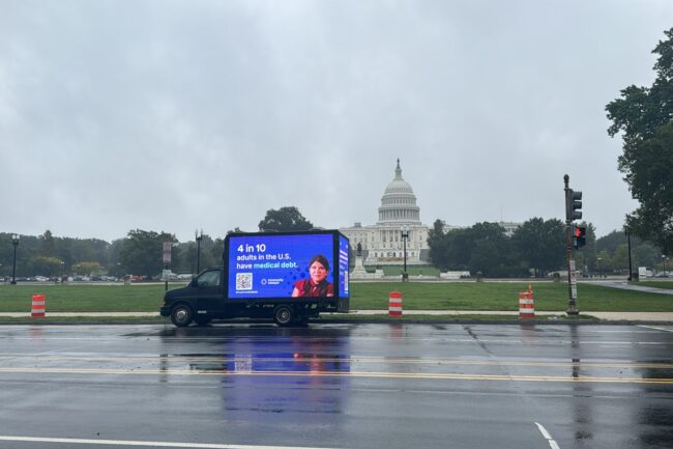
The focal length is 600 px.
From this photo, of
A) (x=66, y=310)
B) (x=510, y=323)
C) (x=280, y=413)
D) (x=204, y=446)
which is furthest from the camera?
(x=66, y=310)

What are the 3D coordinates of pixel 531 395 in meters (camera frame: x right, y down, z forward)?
(2.95, 2.58, 9.09)

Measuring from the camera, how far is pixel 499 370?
11281mm

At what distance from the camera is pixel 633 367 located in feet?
38.2

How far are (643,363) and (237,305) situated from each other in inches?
559

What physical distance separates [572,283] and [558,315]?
1.38 meters

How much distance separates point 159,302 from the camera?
35219mm

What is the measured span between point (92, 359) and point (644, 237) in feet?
155

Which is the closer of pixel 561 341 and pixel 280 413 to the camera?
pixel 280 413

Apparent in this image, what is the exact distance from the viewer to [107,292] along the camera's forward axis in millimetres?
47719

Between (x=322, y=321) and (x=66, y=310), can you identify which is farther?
(x=66, y=310)

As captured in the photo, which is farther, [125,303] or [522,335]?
[125,303]

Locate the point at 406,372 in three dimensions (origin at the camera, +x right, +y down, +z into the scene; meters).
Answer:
(1.29, 2.72, 11.05)

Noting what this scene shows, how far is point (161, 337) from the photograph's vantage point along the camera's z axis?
59.8 ft

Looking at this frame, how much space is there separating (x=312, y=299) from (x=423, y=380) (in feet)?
39.3

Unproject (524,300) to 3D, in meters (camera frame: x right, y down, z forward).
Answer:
(7.22, 2.90, 23.09)

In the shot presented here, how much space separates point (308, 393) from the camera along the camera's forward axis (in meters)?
9.38

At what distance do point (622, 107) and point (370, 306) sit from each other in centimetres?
3341

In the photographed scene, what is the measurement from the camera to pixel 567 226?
80.2 feet

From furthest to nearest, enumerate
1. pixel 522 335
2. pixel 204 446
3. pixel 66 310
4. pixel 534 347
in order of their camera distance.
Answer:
pixel 66 310, pixel 522 335, pixel 534 347, pixel 204 446

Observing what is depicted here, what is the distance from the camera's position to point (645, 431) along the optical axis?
23.3 feet

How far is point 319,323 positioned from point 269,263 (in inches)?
125

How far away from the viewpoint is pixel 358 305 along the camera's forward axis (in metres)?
31.1
